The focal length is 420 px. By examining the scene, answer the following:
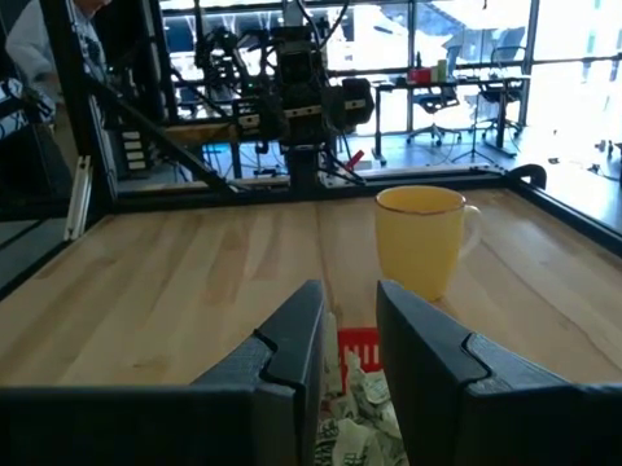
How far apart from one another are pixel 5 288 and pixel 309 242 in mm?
375

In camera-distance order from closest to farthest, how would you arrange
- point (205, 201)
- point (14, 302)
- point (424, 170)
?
point (14, 302) < point (205, 201) < point (424, 170)

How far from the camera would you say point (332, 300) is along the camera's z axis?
44.1 centimetres

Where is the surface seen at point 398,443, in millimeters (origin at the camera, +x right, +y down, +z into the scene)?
(44, 107, 212)

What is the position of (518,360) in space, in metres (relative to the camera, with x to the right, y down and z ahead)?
(0.033, 0.020, 0.066)

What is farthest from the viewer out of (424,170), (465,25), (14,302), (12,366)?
(465,25)

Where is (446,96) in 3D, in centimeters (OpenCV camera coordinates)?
(138.9, -140.2, 429.0)

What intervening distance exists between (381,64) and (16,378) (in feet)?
14.52

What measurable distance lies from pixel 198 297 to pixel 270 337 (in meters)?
0.41

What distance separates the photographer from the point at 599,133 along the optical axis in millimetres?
4187

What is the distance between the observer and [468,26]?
13.696 ft

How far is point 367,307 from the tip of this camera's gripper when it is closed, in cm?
32.5

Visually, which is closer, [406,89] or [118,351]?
[118,351]

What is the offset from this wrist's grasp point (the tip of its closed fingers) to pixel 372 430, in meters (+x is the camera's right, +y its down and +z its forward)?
(0.019, 0.083, 0.107)

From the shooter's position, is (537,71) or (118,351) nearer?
(118,351)

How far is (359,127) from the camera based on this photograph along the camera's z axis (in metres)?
0.63

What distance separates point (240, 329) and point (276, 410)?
1.230 ft

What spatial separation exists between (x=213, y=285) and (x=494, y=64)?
4.64 meters

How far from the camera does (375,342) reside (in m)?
0.30

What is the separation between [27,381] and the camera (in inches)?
13.93

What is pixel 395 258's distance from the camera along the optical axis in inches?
16.24

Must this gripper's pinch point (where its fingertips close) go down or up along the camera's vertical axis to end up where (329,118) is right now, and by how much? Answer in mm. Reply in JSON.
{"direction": "up", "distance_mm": 168}

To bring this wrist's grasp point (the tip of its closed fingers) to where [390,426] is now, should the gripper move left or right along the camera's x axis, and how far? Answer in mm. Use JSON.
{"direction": "right", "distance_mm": 28}

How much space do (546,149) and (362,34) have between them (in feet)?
7.21

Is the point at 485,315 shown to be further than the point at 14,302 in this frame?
No

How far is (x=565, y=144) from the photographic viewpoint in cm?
429.8

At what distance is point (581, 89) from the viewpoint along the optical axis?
4275mm
